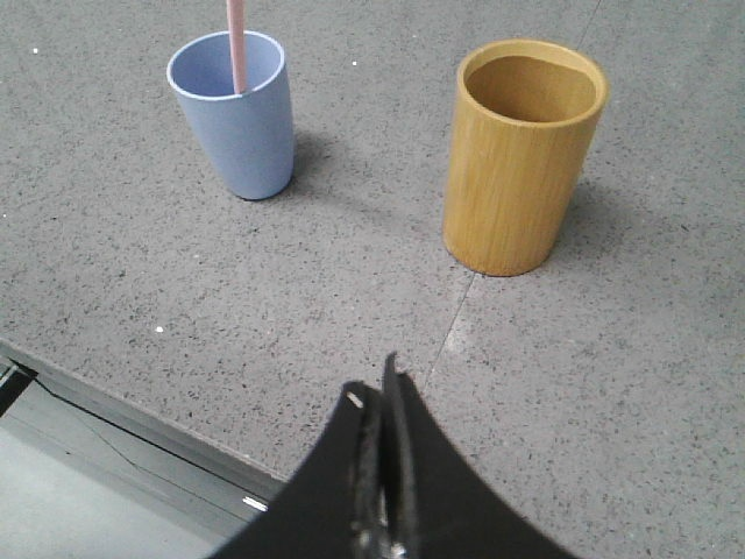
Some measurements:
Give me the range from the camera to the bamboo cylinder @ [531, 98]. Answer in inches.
14.3 in
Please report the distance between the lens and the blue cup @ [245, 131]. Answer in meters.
0.384 m
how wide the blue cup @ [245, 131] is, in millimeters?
71 mm
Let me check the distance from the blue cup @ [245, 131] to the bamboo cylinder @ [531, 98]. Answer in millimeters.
187 mm
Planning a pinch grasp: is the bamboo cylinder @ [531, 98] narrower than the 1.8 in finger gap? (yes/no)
no
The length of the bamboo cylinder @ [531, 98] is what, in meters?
0.148 m
